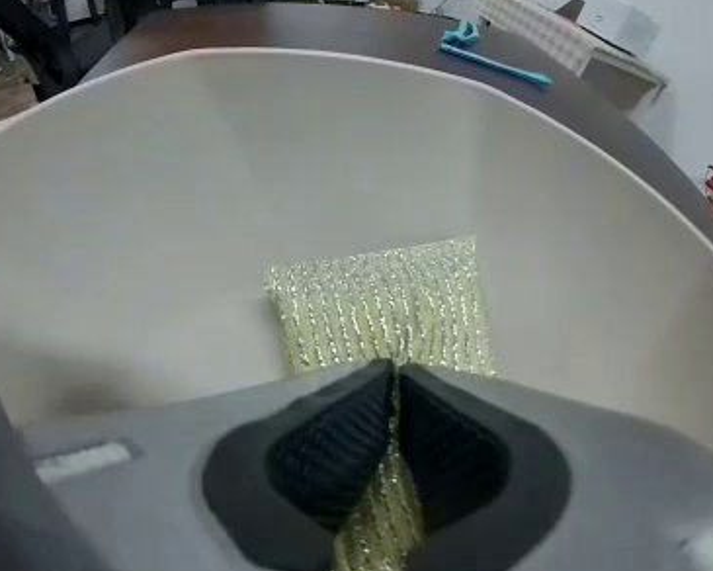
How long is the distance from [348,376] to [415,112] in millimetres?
102

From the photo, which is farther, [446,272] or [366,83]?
[446,272]

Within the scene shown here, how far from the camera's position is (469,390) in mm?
89

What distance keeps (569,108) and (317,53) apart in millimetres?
418

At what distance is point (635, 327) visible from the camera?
89 millimetres

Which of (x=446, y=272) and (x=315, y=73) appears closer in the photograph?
(x=315, y=73)

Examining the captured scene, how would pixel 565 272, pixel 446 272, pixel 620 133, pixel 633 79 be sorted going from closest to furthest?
pixel 565 272 → pixel 446 272 → pixel 620 133 → pixel 633 79

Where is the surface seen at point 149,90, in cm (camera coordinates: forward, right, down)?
(8.4, -8.0, -6.7)

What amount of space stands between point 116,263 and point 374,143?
0.404 feet

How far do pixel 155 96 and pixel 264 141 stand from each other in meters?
0.046

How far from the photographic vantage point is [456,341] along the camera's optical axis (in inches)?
5.19

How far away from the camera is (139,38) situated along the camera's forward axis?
0.958ft

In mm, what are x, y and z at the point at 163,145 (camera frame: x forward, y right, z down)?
(99, -79, -51)

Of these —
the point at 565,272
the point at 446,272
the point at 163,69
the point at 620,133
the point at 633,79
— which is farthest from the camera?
the point at 633,79

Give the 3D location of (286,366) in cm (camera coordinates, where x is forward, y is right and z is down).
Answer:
(14.5, -3.4, 3.9)

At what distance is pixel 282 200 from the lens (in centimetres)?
12.5

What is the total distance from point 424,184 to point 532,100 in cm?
33.5

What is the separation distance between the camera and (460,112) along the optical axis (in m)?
0.099

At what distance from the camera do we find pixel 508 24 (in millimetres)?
1278

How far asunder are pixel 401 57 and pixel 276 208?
13.08 inches

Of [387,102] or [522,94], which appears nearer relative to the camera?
[387,102]

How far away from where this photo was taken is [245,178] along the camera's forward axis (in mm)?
119

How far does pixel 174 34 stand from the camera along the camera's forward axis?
0.987 feet
